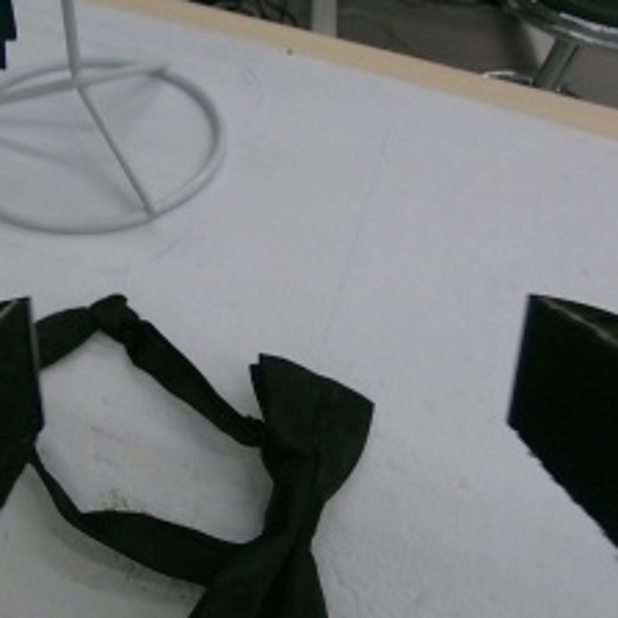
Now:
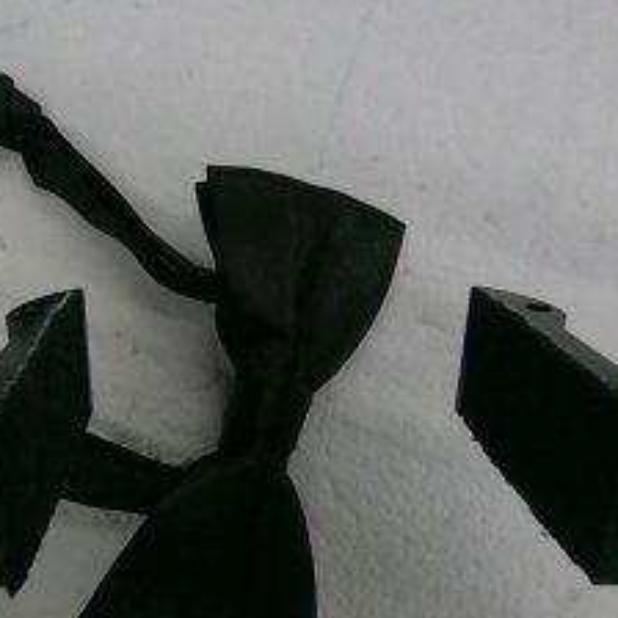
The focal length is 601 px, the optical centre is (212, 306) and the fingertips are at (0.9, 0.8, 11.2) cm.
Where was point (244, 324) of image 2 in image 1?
[280, 449]
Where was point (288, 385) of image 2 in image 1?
[311, 489]
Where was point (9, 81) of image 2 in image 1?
[124, 299]
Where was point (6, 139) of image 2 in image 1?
[118, 334]
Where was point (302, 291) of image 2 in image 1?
[315, 431]
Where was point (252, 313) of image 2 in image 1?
[286, 442]
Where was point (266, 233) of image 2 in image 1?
[294, 394]
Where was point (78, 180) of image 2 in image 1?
[168, 360]
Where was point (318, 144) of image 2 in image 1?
[317, 353]
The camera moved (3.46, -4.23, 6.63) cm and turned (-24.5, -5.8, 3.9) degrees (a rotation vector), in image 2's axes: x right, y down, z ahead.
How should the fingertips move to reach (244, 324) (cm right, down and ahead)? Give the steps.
Same point in image 1: (280, 449)
Lens distortion: small
Without the rotation = (280, 449) rotated by (24.5, 5.8, -3.9) degrees = (344, 181)
Parallax in y = 181 - 324 = -143 px
Pixels from centre = 181 - 306 = -125 px
Depth = (focal length × move down - pixels from centre × move ahead) / parallax = (601 × (-4.23) - (-125) × 6.63) / (-143) = (-2542.23 - (-828.75)) / (-143) = -1713.48 / (-143) = 12.0 cm
Right of the camera = (x - centre x) × depth / focal length = (244 - 212) × 12.0 / 601 = 0.6 cm
Down from the camera = (y - centre y) × depth / focal length = (324 - 306) × 12.0 / 601 = 0.4 cm
From the fingertips = (right, down, depth) - fingertips = (0.6, 0.4, 12.0) - (0.9, 0.8, 11.2) = (-0.3, -0.4, 0.8) cm
Between the fingers? maybe
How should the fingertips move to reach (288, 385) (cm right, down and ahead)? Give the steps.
Same point in image 1: (311, 489)
Lens distortion: small
Without the rotation = (311, 489) rotated by (24.5, 5.8, -3.9) degrees = (375, 218)
Parallax in y = 218 - 385 = -167 px
Pixels from centre = 218 - 306 = -88 px
Depth = (focal length × move down - pixels from centre × move ahead) / parallax = (601 × (-4.23) - (-88) × 6.63) / (-167) = (-2542.23 - (-583.44)) / (-167) = -1958.79 / (-167) = 11.7 cm
Right of the camera = (x - centre x) × depth / focal length = (288 - 212) × 11.7 / 601 = 1.5 cm
Down from the camera = (y - centre y) × depth / focal length = (385 - 306) × 11.7 / 601 = 1.5 cm
From the fingertips = (right, down, depth) - fingertips = (1.5, 1.5, 11.7) - (0.9, 0.8, 11.2) = (0.6, 0.7, 0.5) cm
Between the fingers? yes
